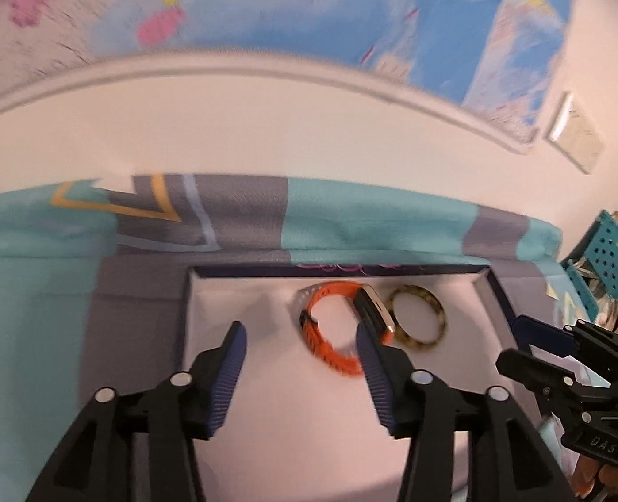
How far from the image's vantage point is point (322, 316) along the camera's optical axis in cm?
20.3

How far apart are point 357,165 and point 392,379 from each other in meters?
0.216

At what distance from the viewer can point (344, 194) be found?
25.9 centimetres

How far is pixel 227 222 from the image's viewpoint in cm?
24.8

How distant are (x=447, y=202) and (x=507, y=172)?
11.6cm

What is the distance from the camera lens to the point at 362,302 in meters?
0.203

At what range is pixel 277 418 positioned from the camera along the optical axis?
147mm

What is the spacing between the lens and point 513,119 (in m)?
0.227

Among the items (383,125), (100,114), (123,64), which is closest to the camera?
(123,64)

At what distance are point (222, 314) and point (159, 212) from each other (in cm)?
11.8

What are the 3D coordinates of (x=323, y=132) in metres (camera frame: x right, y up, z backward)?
(0.013, 0.104, -0.223)

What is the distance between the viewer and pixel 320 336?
174 millimetres

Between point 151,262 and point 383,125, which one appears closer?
point 151,262

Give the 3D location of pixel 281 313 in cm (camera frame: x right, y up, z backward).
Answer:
(-2.1, -4.7, -19.8)

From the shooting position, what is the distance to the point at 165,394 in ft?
0.212

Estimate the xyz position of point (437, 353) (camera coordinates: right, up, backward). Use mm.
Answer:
(110, -86, -202)

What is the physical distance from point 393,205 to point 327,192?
0.075 m

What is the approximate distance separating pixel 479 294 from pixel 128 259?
354mm

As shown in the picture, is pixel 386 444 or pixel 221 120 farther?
pixel 221 120

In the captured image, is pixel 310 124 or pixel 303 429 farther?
pixel 310 124

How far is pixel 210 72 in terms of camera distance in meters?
0.163

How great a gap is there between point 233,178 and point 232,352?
6.82 inches

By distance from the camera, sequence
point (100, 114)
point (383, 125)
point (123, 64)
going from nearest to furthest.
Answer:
1. point (123, 64)
2. point (100, 114)
3. point (383, 125)
